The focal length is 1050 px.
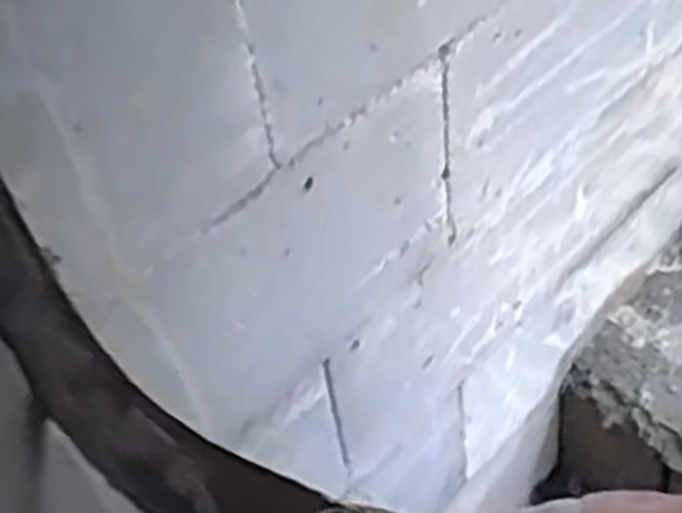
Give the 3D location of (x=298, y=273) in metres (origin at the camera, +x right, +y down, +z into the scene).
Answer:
(-0.027, 0.013, 0.722)

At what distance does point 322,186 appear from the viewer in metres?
0.687

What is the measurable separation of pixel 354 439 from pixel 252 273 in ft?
0.850

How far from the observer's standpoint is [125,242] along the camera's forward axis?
0.579 m

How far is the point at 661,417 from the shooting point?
1.145m

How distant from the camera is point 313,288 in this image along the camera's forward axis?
0.745 metres

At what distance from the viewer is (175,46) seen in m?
0.543

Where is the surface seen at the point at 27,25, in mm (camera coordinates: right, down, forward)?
(-130, -96, 479)

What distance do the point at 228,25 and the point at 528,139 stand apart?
36.6cm

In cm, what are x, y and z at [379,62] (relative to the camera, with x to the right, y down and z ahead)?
(2.6, -11.9, 67.0)

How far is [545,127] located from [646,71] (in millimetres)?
169

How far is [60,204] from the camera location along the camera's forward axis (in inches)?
21.01

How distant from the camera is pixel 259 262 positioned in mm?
684

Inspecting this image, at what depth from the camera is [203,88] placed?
0.574 metres

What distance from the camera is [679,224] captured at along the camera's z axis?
4.014 feet
